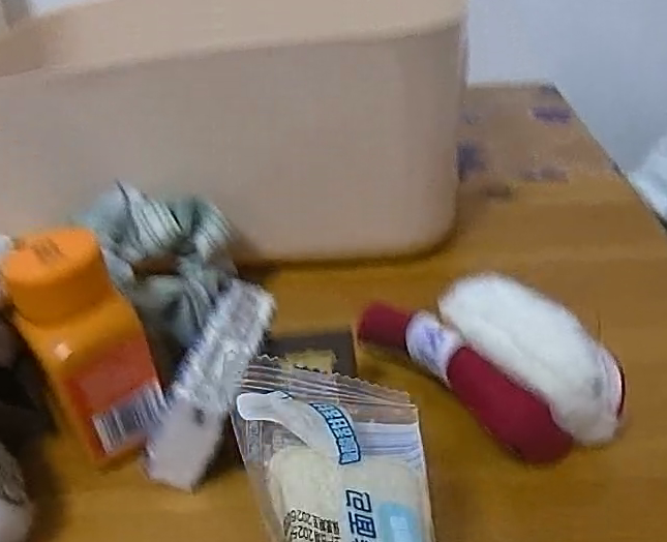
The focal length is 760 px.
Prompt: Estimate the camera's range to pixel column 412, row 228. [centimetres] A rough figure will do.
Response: 36 cm

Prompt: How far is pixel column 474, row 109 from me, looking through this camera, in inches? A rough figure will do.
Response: 22 in

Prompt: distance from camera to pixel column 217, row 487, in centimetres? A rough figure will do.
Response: 26 cm

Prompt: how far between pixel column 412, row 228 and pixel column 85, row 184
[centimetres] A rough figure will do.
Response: 16 cm

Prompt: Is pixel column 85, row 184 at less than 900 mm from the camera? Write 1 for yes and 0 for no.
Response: 1

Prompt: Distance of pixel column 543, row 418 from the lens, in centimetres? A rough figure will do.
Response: 24 cm

